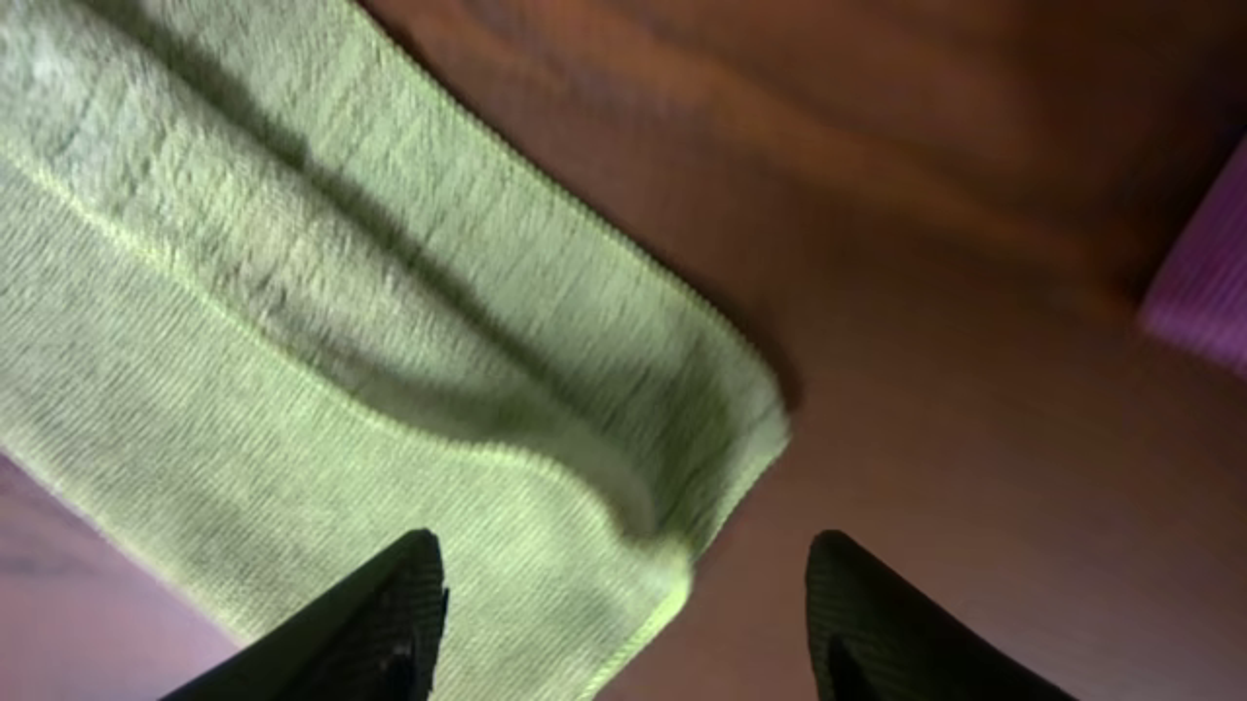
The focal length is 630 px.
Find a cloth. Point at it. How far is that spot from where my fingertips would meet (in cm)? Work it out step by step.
Where the fingertips would meet: pixel (616, 580), depth ~ 9.5 cm
Cloth: pixel (347, 347), depth ~ 15.8 cm
Ahead = object depth - fingertip depth = 15.8 - 9.5 = 6.3 cm
Right of the fingertips ~ -6.7 cm
Down from the fingertips ~ -3.5 cm
Distance = sqrt(ahead**2 + right**2 + down**2) = sqrt(6.3**2 + (-6.7)**2 + (-3.5)**2) = 9.8 cm
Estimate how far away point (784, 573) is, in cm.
17.8
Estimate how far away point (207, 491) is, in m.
0.168
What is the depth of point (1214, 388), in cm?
16.6
